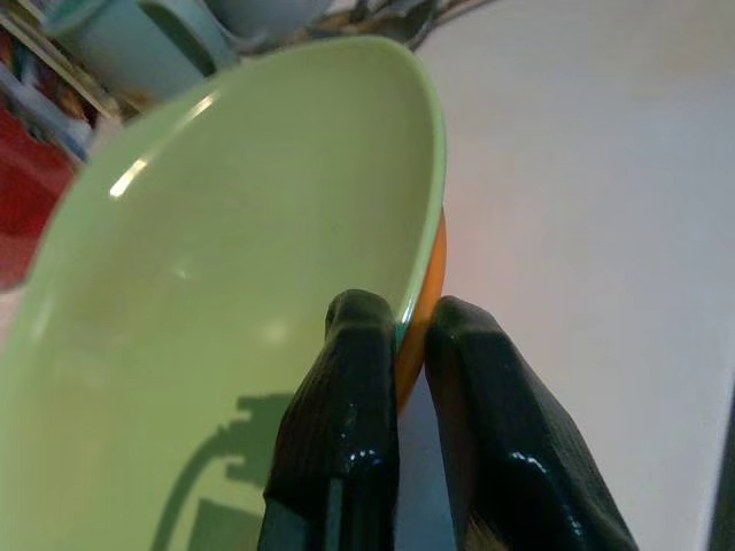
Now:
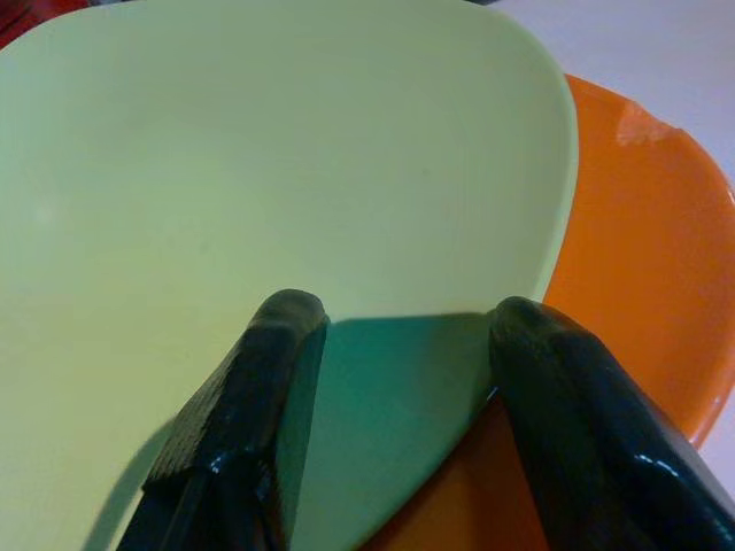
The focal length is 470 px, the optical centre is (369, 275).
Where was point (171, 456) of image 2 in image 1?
on the gripper
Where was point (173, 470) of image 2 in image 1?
on the gripper
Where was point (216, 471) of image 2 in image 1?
on the gripper
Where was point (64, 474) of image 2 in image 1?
out of view
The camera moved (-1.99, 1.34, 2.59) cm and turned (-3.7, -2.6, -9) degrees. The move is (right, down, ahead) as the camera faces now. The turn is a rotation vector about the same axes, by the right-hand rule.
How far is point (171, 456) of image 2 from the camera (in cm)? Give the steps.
Match in image 1: it moves with the camera, so can't triangulate
Depth by eye ≈ 6.2 cm
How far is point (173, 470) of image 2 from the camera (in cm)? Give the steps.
Match in image 1: it moves with the camera, so can't triangulate
Depth by eye ≈ 5.9 cm
